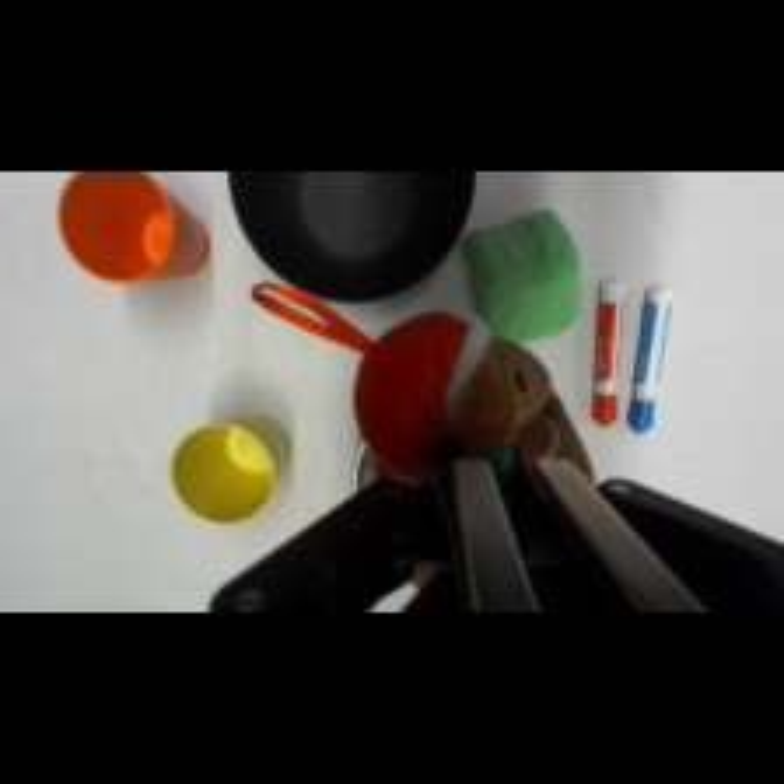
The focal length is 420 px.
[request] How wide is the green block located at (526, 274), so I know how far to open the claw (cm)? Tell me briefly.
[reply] I'd estimate 7.9 centimeters.
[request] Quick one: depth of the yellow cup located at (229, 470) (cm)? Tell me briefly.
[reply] 38.9 centimeters from the camera.
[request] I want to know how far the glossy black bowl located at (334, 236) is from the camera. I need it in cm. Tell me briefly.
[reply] Close to 36.2 centimeters.
